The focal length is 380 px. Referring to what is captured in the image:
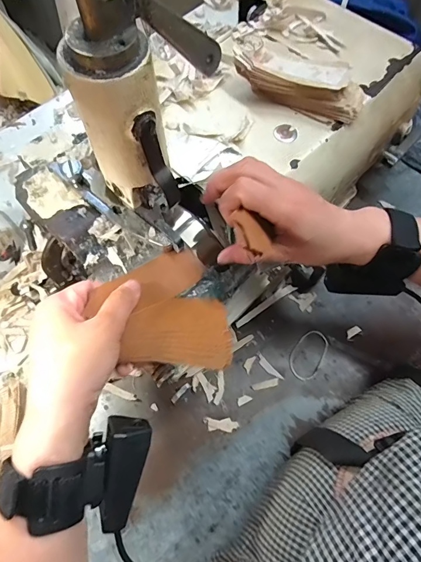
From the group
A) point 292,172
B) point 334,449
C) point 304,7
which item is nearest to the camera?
point 334,449

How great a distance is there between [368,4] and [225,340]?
543mm

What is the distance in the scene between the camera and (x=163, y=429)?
40.8 centimetres

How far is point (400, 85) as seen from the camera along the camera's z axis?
42.3 centimetres

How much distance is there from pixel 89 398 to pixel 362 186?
0.46 meters

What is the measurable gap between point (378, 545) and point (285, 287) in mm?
316

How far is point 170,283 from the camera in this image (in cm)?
32.8

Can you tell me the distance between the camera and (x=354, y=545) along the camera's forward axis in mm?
183

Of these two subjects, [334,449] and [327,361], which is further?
[327,361]

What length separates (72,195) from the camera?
357 mm

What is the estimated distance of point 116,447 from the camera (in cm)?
25.5

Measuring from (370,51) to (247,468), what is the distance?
0.49 metres

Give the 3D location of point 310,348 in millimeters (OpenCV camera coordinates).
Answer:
(118, 80, 445)

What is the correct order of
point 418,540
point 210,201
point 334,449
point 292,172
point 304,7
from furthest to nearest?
point 304,7 > point 292,172 > point 210,201 > point 334,449 > point 418,540

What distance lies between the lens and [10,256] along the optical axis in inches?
17.25

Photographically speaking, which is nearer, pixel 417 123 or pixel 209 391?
pixel 209 391

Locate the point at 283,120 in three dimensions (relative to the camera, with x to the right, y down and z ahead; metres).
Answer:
(0.077, -0.169, 0.395)

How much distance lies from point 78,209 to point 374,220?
0.27 metres

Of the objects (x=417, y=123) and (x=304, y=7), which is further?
(x=417, y=123)

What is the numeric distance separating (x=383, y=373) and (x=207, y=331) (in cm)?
25.7

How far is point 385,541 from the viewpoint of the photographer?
17.7cm

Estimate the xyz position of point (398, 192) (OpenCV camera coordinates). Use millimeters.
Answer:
(261, -122, 521)

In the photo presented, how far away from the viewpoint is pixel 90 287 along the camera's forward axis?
11.71 inches
